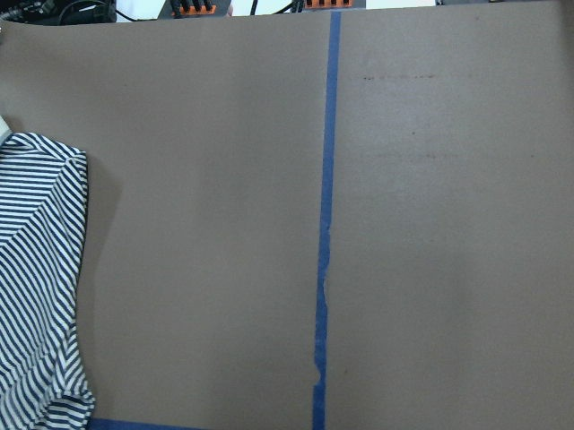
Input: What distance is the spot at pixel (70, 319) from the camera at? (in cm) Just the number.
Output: 37.1
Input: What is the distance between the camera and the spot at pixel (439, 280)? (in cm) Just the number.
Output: 34.2
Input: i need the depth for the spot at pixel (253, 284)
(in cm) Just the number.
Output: 36.3
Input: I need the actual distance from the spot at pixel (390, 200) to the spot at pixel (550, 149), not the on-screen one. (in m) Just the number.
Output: 0.142
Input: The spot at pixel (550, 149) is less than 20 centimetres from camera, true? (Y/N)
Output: N.
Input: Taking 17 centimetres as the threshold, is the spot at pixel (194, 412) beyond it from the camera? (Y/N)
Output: Y.
